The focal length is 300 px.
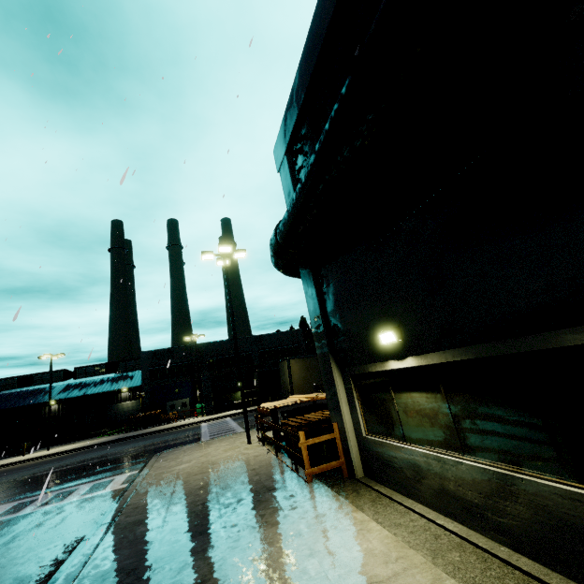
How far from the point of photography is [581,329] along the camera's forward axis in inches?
121

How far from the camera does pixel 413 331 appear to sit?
17.8ft

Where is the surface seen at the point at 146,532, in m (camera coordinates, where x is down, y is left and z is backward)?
(5.27, 3.18, -6.56)

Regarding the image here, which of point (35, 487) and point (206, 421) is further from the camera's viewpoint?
point (206, 421)

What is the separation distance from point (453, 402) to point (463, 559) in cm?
202

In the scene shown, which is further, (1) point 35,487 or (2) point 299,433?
(1) point 35,487

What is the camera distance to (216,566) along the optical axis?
15.8 ft

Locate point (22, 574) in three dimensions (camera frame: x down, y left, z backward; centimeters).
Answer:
(599, 571, -636)

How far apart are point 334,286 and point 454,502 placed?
5.07 m

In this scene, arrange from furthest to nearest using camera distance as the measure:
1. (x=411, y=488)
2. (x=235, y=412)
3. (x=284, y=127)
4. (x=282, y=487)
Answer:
(x=235, y=412)
(x=284, y=127)
(x=282, y=487)
(x=411, y=488)

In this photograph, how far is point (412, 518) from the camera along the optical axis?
5383mm

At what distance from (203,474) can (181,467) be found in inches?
94.0

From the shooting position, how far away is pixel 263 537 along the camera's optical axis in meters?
5.42

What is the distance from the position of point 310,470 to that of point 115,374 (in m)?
50.8

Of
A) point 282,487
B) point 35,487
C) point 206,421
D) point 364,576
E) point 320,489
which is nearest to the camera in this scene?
point 364,576

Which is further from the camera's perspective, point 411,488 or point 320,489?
point 320,489

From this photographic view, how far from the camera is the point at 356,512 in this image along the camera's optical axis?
5695mm

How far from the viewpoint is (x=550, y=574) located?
3.53m

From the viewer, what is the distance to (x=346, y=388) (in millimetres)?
8105

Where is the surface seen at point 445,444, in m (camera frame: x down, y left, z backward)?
(2.58, -2.61, -5.12)

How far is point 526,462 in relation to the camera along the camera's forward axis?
3.86 meters

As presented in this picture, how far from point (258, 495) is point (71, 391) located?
47.1 meters

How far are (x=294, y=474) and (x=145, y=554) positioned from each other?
4039mm
